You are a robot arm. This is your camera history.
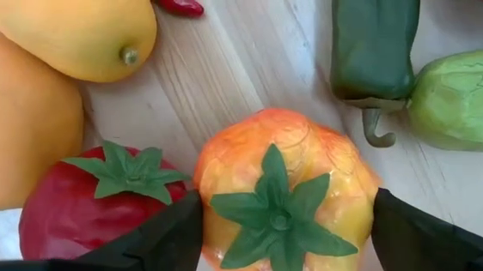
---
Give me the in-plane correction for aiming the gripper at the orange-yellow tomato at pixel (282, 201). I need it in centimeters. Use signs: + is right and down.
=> 0, -1
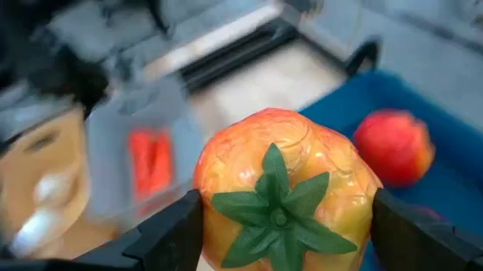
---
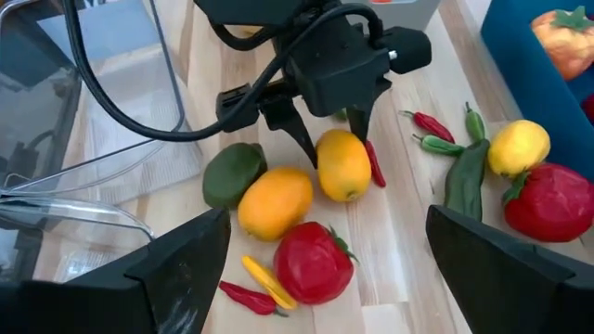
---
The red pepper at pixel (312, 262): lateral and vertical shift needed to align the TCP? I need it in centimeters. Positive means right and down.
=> 0, 9
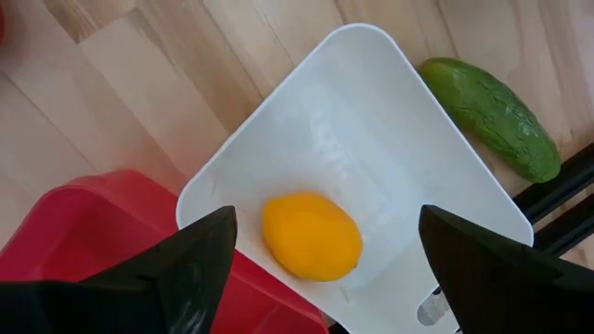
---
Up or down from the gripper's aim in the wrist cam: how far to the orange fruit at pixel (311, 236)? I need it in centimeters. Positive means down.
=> 5
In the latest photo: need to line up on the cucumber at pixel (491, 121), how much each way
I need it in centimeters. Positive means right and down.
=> 13, -1
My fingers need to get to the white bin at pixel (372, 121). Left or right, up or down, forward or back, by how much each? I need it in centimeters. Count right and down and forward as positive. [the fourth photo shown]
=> 4, -1, 14
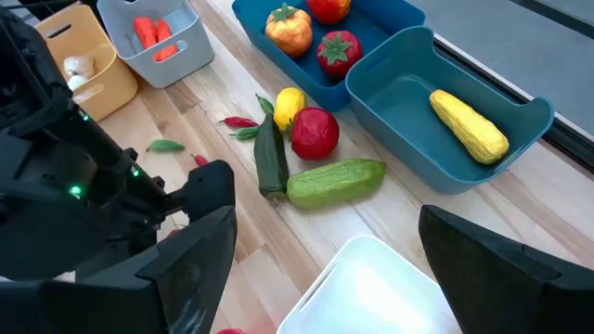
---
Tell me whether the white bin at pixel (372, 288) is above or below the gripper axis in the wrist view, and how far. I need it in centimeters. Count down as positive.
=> 19
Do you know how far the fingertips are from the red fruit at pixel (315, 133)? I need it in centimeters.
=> 27
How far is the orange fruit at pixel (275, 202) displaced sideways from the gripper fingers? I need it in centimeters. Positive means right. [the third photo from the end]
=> -3
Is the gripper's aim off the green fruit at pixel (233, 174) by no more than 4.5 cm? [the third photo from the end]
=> No
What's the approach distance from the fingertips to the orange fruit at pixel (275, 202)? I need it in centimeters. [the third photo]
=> 15
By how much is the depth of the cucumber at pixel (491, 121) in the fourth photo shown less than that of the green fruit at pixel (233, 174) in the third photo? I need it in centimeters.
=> 7
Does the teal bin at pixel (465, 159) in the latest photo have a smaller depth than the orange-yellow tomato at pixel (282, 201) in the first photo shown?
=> No
